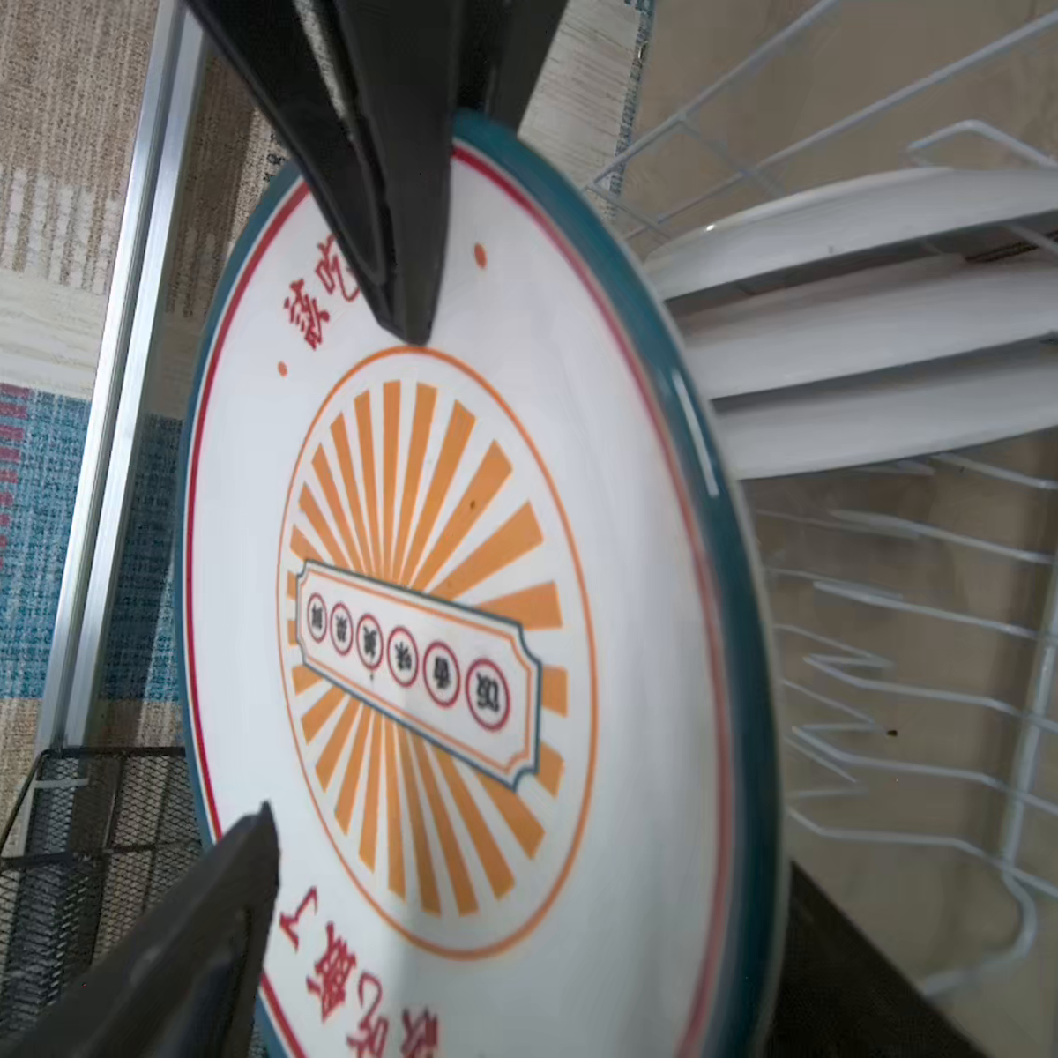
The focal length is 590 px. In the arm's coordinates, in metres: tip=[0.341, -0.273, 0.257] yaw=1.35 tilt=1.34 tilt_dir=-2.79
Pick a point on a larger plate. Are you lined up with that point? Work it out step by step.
Larger plate: pixel (474, 651)
Going straight down, the gripper lands at: (527, 852)
Gap right in the image ~ -0.002 m
Gap up in the image ~ 0.030 m
Image right, in the arm's axes = (cos(yaw), sin(yaw)) = (cos(1.35), sin(1.35)) = (0.219, 0.976)
Image up, in the arm's axes = (-sin(yaw), cos(yaw)) = (-0.976, 0.219)
Move = gap right * image right + gap up * image up = -0.002 * (0.219, 0.976) + 0.030 * (-0.976, 0.219) = (-0.030, 0.005) m
Goal = tip + move = (0.341, -0.273) + (-0.030, 0.005) = (0.311, -0.268) m
Length of the move = sqrt((-0.030)**2 + 0.005**2) = 0.030 m
Lined up (within 0.02 m)? 0.030 >= 0.02, so no
